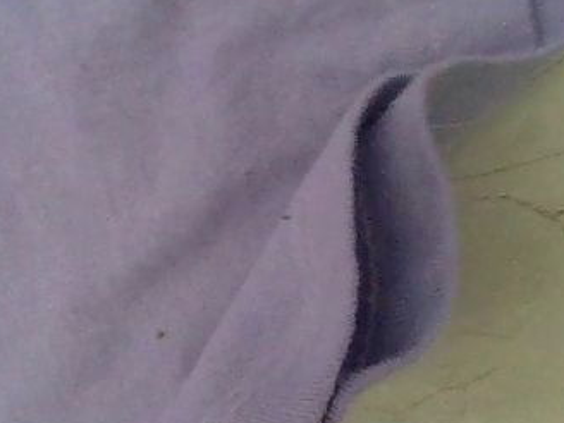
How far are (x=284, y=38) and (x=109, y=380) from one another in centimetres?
8.6

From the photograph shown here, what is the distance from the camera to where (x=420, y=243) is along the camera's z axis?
0.12m

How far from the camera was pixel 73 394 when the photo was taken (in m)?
0.16

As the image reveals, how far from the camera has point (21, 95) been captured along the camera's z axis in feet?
0.49

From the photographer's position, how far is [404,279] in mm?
123

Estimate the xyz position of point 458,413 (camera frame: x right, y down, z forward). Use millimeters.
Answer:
(35, 40, 130)

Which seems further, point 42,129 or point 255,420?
point 42,129

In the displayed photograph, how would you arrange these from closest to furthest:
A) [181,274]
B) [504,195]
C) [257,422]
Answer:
1. [257,422]
2. [504,195]
3. [181,274]

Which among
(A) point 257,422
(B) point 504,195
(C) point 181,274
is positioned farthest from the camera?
(C) point 181,274

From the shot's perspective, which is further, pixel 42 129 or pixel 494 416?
pixel 42 129

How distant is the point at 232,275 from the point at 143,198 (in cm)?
2.5

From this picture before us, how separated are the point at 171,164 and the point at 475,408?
7.8 cm

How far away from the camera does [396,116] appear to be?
0.397 feet

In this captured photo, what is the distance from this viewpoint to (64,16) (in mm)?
143

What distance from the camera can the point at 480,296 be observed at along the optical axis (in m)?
0.13

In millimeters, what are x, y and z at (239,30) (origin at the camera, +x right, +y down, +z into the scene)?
(-8, -34, 132)

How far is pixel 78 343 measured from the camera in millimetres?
155

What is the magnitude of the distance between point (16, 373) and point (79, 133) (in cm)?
6.3

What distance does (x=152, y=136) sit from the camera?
0.464 ft

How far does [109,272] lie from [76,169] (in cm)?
2.4

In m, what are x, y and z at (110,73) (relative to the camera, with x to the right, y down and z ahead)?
(-0.035, -0.028, 0.142)

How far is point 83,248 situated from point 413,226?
7.4 centimetres

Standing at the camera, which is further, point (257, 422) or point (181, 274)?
point (181, 274)
